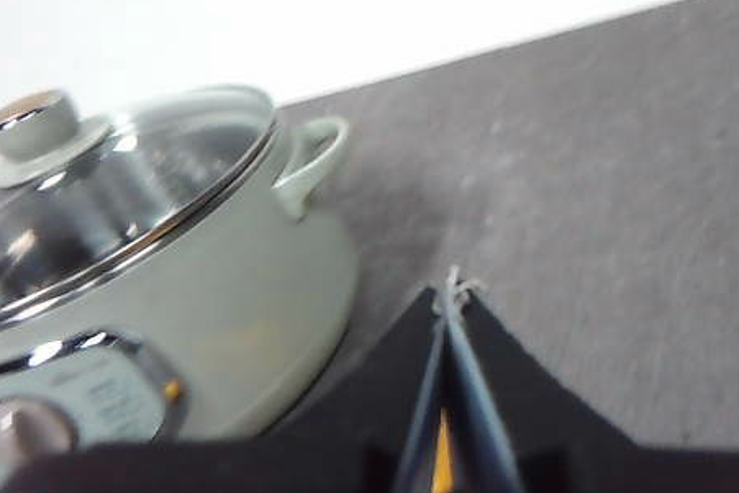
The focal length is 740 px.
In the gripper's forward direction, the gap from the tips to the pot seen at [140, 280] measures 7 inches.
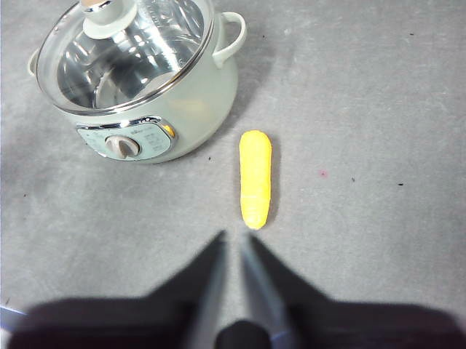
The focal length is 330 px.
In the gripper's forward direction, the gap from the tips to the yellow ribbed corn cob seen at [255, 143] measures 11 inches.
